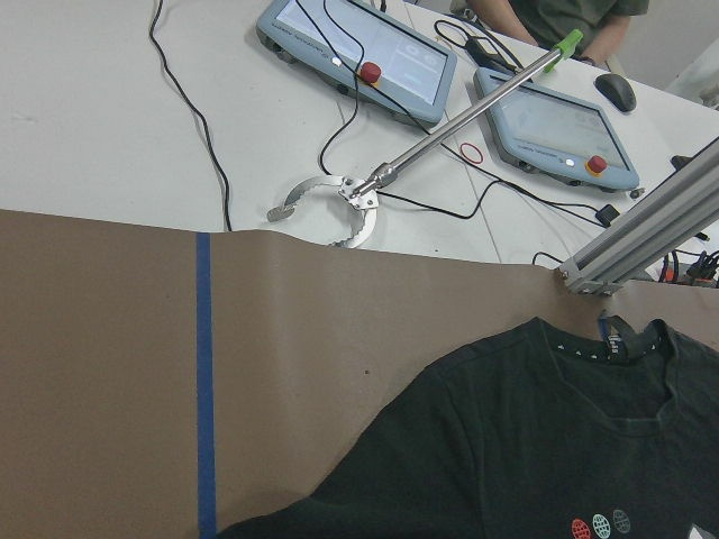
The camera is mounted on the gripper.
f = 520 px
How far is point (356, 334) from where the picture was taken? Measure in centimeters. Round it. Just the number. 41
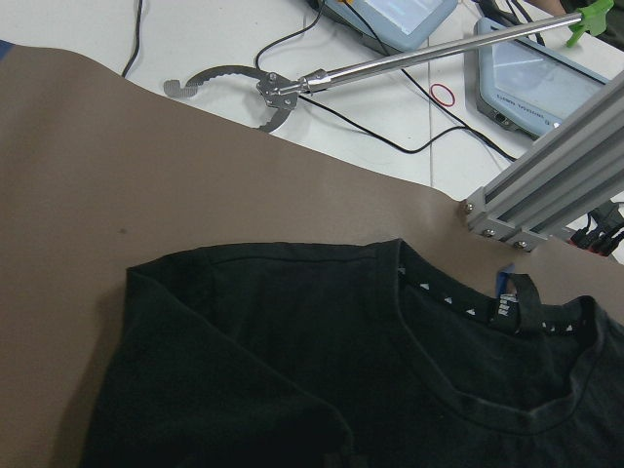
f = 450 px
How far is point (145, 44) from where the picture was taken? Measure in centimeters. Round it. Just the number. 49
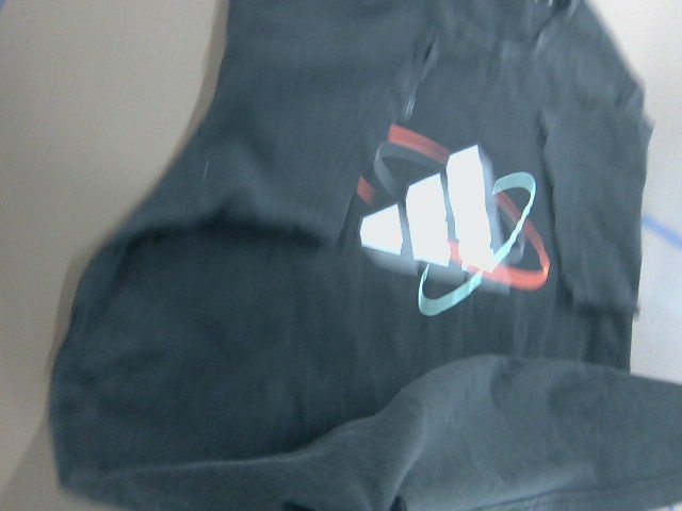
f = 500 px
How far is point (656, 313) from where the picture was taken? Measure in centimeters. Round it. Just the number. 55
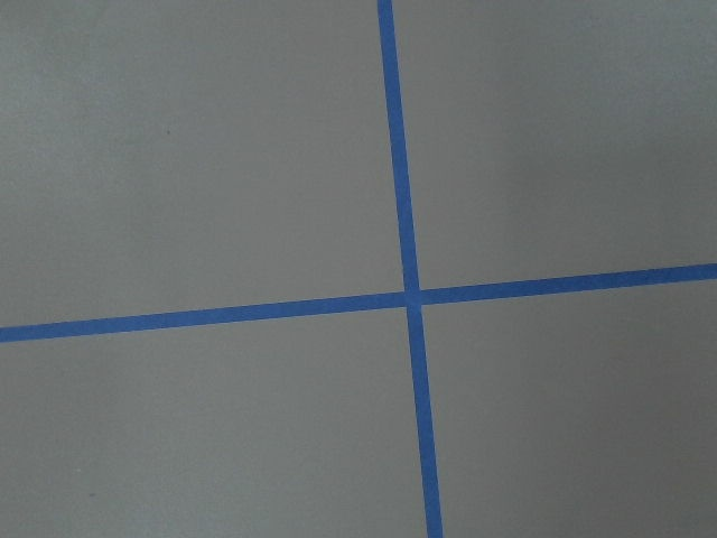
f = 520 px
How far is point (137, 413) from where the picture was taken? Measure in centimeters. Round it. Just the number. 35
